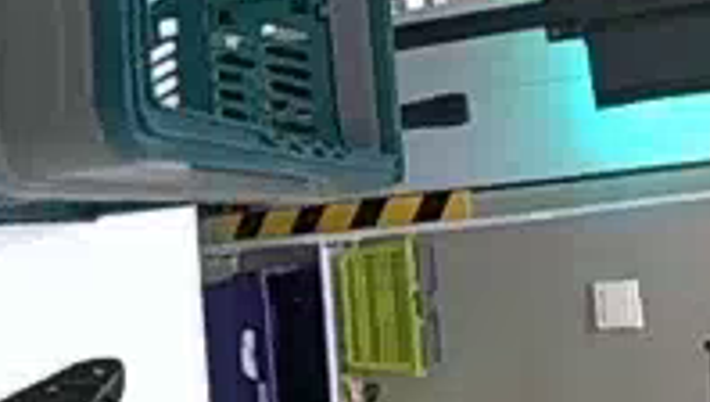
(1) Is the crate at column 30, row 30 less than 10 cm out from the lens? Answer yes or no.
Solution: no
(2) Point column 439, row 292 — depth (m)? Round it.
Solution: 2.22 m
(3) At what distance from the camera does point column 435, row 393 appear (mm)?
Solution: 2213 mm
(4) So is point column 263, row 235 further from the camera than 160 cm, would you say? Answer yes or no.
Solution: yes
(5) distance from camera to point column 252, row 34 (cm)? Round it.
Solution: 54 cm
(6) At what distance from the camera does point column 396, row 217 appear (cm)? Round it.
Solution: 227 cm
